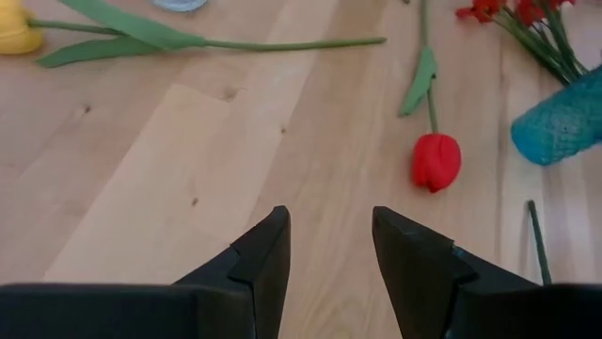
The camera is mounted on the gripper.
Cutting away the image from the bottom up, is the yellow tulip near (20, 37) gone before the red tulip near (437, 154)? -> No
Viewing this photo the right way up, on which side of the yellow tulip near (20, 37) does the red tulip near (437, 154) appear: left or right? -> Right
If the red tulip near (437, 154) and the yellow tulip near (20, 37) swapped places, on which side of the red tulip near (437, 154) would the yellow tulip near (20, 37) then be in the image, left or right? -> Right
